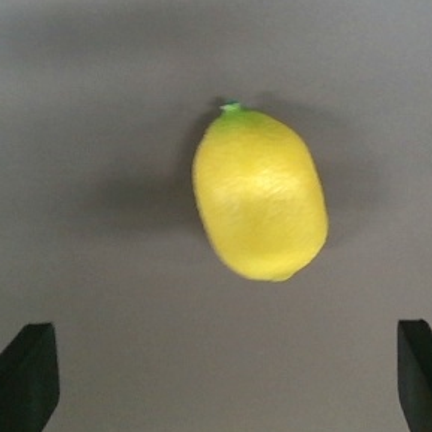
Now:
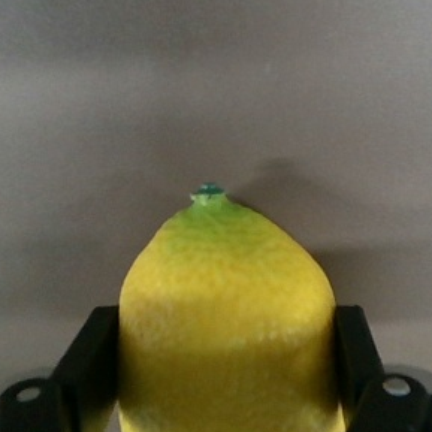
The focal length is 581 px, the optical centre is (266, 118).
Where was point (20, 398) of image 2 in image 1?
on the gripper
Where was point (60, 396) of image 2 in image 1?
on the gripper
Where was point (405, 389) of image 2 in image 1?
on the gripper
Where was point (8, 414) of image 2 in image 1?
on the gripper
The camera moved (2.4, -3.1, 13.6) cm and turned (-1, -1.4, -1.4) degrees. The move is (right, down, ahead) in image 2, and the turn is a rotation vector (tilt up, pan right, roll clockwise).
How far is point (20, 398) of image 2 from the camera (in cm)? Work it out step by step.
Match in image 1: it moves with the camera, so can't triangulate
Depth by eye ≈ 11.1 cm
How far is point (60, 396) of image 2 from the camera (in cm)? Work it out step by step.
Match in image 1: it moves with the camera, so can't triangulate
Depth by eye ≈ 11.3 cm
